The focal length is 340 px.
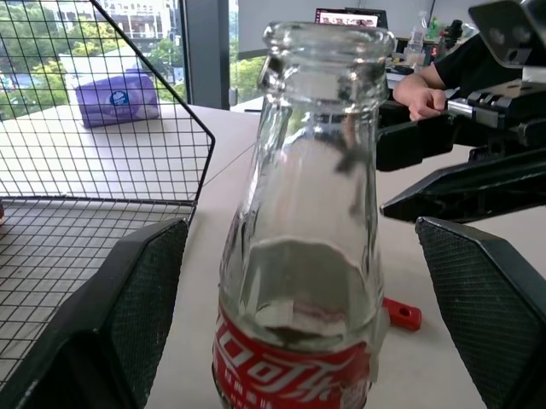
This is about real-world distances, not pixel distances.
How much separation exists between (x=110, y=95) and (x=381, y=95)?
1.732 ft

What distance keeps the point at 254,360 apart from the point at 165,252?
3.6 centimetres

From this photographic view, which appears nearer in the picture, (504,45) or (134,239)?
(134,239)

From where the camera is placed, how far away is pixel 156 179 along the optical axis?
0.366 metres

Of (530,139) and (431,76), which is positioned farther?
(431,76)

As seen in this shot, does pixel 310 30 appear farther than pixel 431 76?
No

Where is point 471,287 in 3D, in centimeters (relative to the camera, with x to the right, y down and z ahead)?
(4.4, 1.8, 7.3)

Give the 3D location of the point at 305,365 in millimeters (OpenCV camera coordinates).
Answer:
(8, 40, 84)

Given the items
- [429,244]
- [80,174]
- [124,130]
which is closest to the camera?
[429,244]

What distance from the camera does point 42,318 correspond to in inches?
8.06

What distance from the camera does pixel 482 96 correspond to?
157 millimetres

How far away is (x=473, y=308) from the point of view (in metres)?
0.071

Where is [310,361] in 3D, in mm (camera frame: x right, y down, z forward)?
(10, 39, 84)

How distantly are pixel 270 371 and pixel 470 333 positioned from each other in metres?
0.048

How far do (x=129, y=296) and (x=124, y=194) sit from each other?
0.988 ft

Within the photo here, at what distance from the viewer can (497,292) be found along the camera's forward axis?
0.066 meters

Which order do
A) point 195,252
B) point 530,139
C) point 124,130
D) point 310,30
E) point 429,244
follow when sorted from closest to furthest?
point 310,30, point 429,244, point 530,139, point 195,252, point 124,130

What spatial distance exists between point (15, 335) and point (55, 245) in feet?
0.290

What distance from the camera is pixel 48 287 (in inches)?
8.96

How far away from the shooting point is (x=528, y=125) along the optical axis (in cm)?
13.5

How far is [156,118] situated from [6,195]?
289 millimetres

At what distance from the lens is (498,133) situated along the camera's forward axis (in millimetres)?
145

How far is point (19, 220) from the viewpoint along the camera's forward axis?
0.295m
